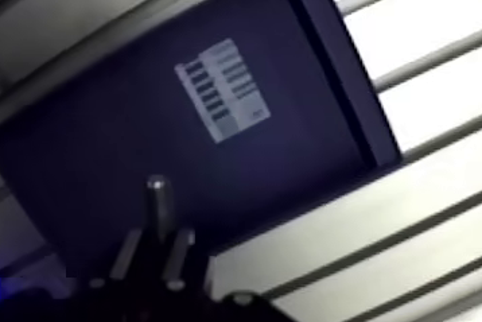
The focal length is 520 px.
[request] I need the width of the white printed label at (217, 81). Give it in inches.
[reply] 1.4
